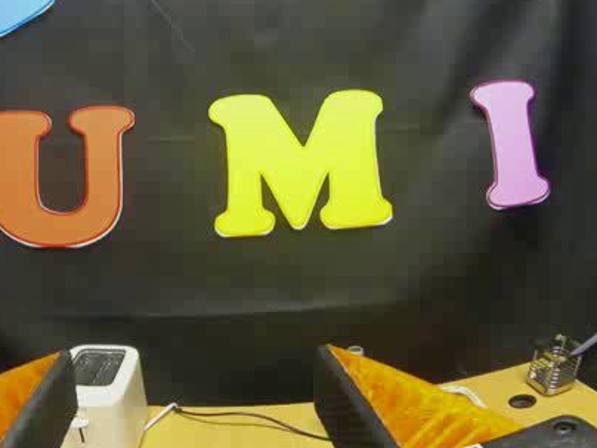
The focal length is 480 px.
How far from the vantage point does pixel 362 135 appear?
87.0 cm

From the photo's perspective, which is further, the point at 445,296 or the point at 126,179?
the point at 445,296

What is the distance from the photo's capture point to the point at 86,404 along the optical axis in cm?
51.7

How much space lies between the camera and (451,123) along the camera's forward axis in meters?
0.903

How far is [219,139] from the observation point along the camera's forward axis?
806 millimetres

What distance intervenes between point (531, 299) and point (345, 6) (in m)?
0.806

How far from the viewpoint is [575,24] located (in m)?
0.930

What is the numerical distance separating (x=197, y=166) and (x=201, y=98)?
5.45 inches

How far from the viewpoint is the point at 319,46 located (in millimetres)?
830

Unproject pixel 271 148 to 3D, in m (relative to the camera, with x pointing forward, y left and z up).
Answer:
(0.831, 0.047, 0.152)

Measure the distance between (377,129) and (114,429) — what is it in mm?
721

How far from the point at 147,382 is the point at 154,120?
1.824 feet

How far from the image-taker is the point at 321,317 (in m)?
0.884

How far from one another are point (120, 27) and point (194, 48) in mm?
146

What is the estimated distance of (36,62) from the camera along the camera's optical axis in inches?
27.82

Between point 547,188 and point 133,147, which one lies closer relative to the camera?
point 133,147

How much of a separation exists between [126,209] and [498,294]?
77.8cm

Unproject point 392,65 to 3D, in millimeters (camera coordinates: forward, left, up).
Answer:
(871, -195, 342)

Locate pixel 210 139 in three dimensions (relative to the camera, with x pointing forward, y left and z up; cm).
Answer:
(80.2, 15.2, 16.7)

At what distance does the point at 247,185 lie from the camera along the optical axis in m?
0.829

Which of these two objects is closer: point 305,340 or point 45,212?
point 45,212
